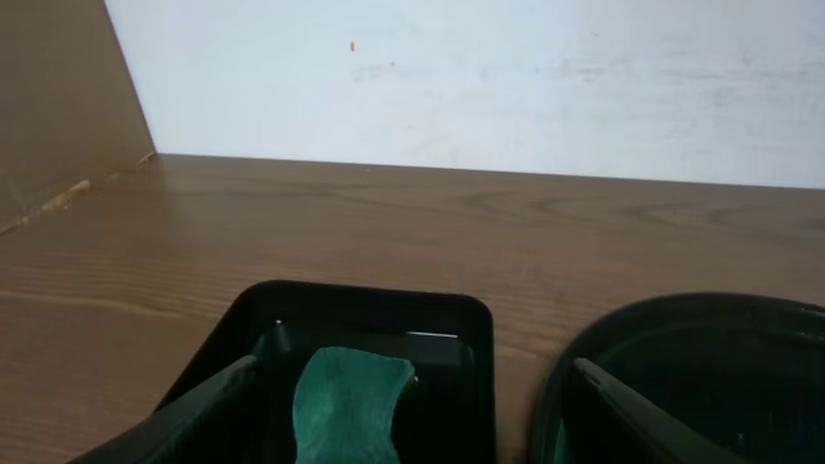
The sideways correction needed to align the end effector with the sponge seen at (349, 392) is 38 millimetres left.
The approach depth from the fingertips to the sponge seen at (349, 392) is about 110 millimetres.
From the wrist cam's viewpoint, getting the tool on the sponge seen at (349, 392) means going down.
